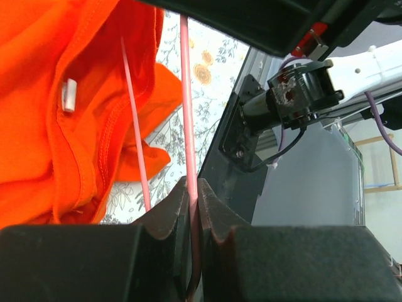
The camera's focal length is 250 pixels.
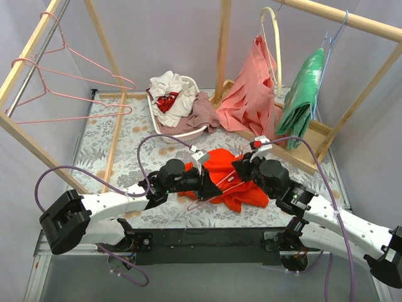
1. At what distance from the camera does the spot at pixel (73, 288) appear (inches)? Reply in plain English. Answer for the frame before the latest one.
Looks like 1.1 inches.
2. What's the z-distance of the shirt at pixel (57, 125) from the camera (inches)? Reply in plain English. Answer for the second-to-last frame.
I'd say 7.3 inches.
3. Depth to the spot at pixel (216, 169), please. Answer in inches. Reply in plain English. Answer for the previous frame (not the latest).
14.6 inches or so.
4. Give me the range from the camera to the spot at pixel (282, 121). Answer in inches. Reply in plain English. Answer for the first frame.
The depth is 14.2 inches.
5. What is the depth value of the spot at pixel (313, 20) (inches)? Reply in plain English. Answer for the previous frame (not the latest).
About 4.3 inches from the camera.
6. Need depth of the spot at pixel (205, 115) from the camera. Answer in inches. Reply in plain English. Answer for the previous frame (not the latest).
It's roughly 15.0 inches from the lens.
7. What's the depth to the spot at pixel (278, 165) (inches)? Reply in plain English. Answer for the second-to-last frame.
19.0 inches from the camera.
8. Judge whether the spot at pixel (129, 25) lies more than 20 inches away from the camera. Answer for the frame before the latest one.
No.
